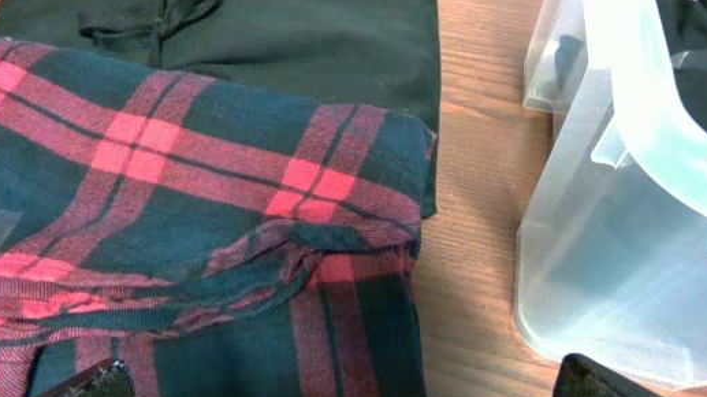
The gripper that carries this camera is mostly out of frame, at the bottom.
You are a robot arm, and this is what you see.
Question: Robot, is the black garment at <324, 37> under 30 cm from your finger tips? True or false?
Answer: True.

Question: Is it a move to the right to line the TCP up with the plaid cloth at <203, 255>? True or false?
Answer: False.

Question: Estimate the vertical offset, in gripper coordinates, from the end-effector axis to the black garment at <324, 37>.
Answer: 5.6 cm up.

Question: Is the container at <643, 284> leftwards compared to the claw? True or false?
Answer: False.

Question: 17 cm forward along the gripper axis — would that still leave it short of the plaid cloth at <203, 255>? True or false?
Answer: False.

